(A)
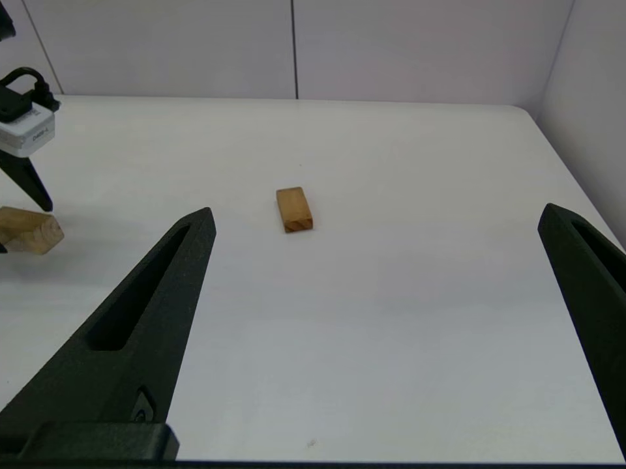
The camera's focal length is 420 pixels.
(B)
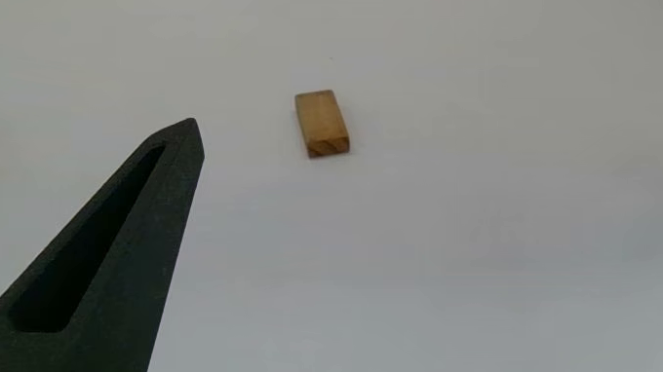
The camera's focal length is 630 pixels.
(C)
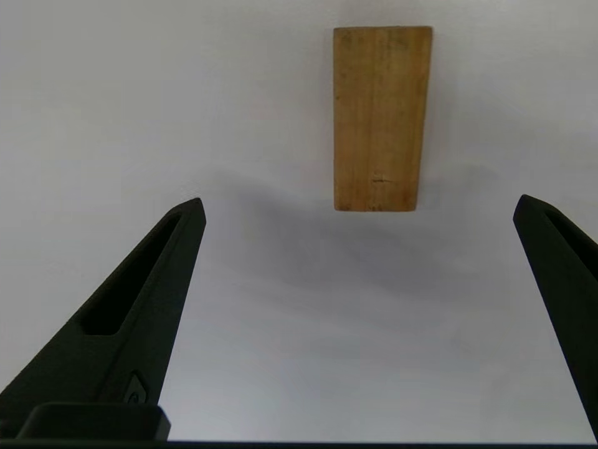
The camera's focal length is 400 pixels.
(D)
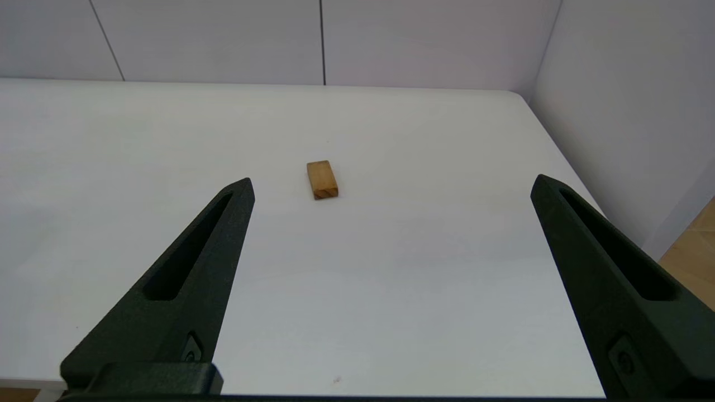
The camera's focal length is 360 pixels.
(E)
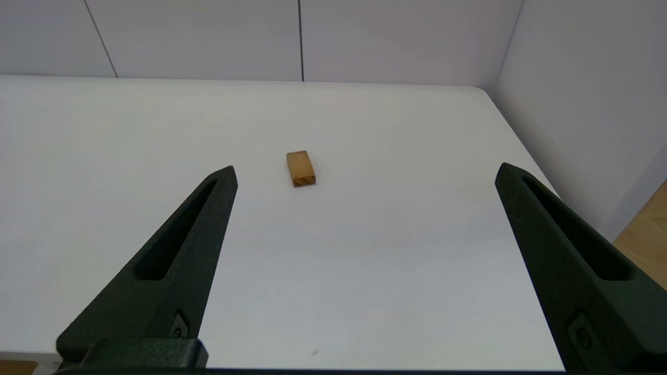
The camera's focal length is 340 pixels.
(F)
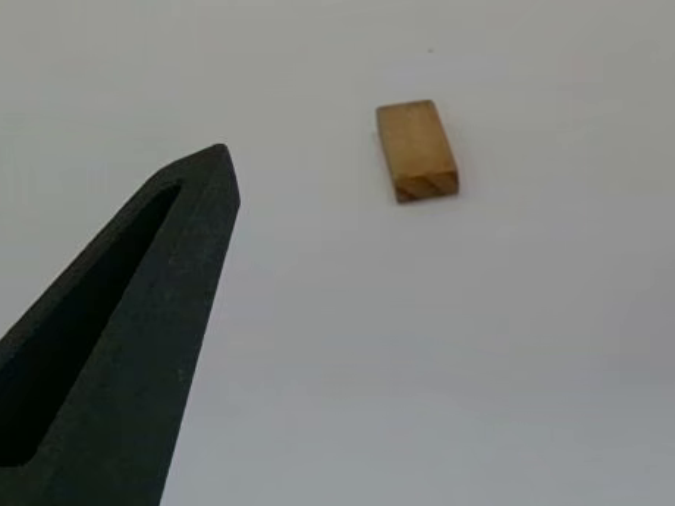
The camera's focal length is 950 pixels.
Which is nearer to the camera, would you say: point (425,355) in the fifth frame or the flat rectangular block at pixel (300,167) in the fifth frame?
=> Point (425,355) in the fifth frame is nearer.
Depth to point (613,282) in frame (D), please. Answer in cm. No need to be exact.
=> It's roughly 8 cm from the lens.
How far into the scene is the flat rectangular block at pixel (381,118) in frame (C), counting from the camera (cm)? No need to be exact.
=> Looks like 12 cm.
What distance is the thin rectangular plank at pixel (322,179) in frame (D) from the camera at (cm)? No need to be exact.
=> 43 cm from the camera.
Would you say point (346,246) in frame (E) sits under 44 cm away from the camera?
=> yes
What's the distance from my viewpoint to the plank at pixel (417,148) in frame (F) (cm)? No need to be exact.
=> Its depth is about 43 cm.
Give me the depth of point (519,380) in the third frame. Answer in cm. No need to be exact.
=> Approximately 23 cm.
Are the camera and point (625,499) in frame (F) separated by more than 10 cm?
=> yes
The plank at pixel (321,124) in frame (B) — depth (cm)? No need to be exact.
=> Around 43 cm.
